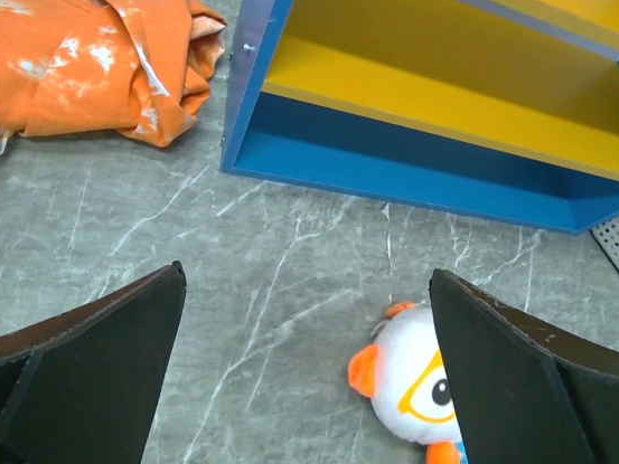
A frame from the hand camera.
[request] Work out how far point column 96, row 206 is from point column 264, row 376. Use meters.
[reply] 0.216
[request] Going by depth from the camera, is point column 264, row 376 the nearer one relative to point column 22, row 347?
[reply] No.
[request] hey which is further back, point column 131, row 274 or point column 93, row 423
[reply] point column 131, row 274
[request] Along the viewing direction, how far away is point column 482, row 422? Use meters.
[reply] 0.099
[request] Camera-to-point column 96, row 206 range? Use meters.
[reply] 0.402
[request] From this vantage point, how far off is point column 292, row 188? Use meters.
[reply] 0.483
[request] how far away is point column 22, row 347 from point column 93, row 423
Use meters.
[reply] 0.024
